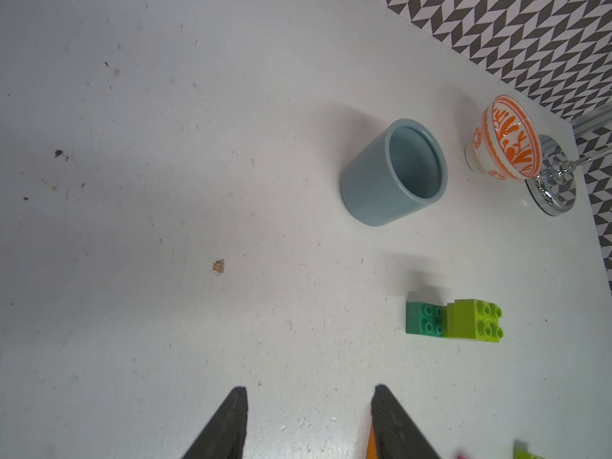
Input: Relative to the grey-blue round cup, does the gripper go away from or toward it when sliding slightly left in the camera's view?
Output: away from
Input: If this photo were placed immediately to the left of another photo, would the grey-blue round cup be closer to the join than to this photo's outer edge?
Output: yes
